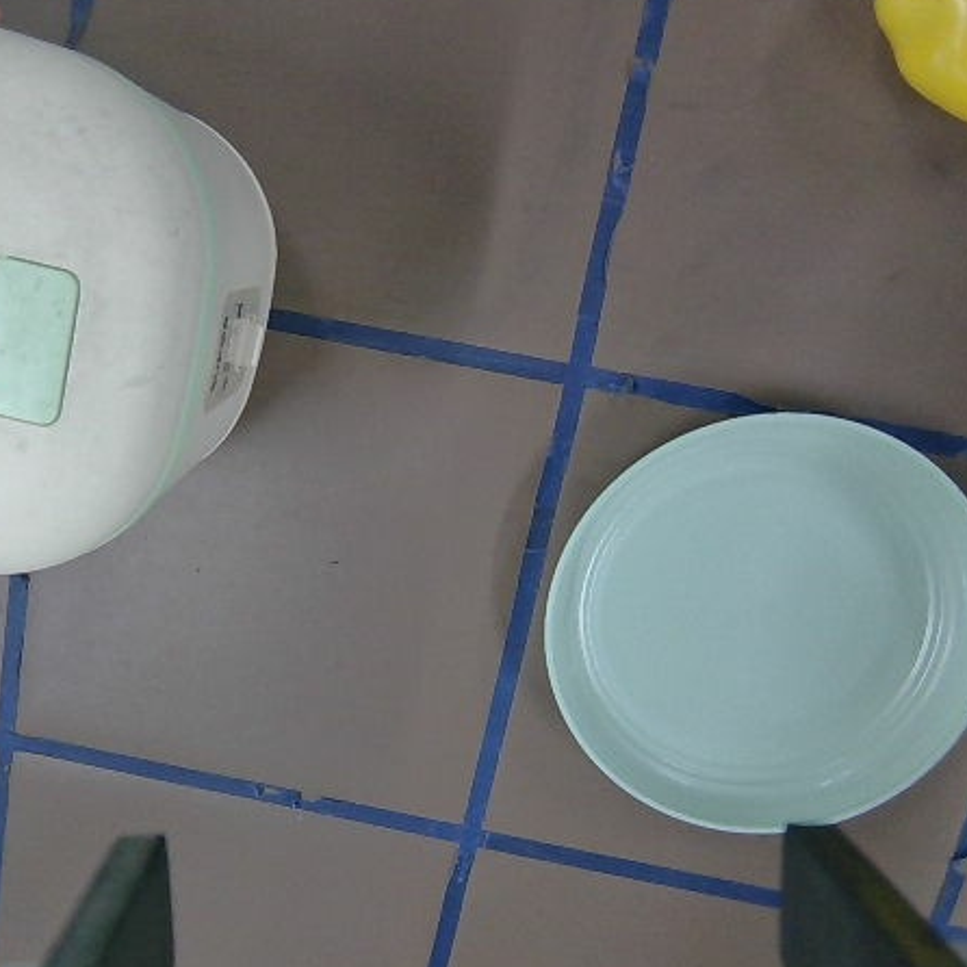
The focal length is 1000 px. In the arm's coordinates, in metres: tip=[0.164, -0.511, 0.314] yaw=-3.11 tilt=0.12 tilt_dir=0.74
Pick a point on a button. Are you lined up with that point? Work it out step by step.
Button: at (31, 298)
Spot straight below the gripper: (484, 495)
Error right in the picture ≈ -0.125 m
Error up in the picture ≈ 0.091 m
Picture right, in the arm's axes = (cos(yaw), sin(yaw)) = (cos(-3.11), sin(-3.11)) = (-1.000, -0.032)
Picture up, in the arm's axes = (-sin(yaw), cos(yaw)) = (0.032, -1.000)
Move = error right × picture right + error up × picture up = -0.125 × (-1.000, -0.032) + 0.091 × (0.032, -1.000) = (0.128, -0.087) m
New position = tip + move = (0.164, -0.511) + (0.128, -0.087) = (0.292, -0.598) m
Length of the move = √(0.128² + (-0.087)²) = 0.155 m
Lined up (within 0.02 m)? 0.155 ≥ 0.02, so no
